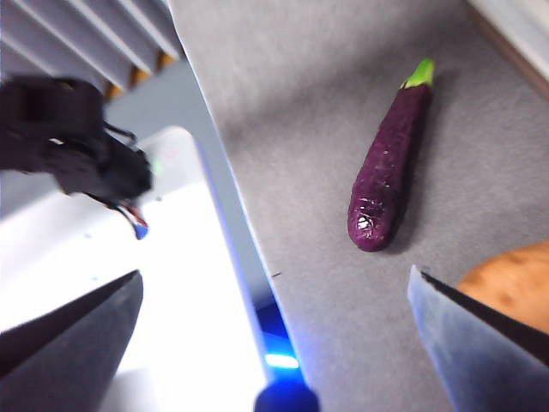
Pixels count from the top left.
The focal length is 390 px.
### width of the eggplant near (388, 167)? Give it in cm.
4 cm

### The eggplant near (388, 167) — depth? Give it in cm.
30 cm

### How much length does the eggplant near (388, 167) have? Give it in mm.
151 mm

